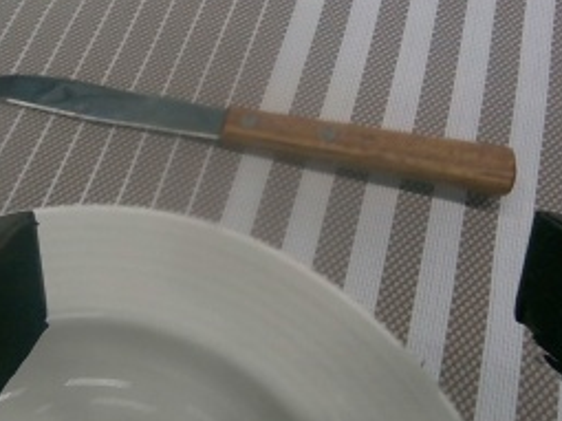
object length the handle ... 9.5 centimetres
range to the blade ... 18.7 centimetres
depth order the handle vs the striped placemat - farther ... the striped placemat
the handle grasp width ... 1.4 centimetres
